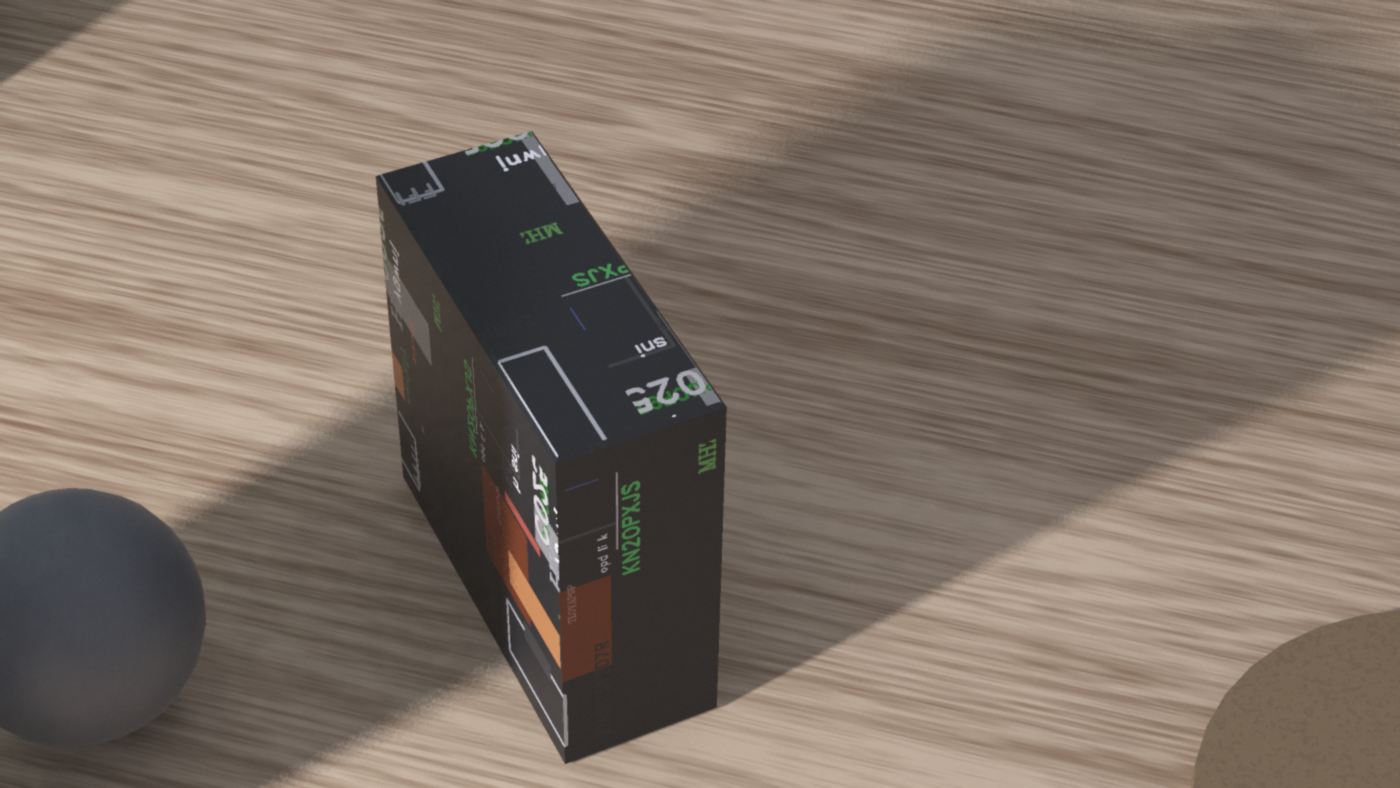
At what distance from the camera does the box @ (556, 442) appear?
About 0.385 m.
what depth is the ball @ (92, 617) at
About 0.408 m.
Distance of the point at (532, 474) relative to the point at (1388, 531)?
About 0.173 m.
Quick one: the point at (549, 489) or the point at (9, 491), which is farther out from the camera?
The point at (9, 491).
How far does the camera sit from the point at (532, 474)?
About 0.397 m.
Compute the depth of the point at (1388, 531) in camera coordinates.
About 0.476 m.
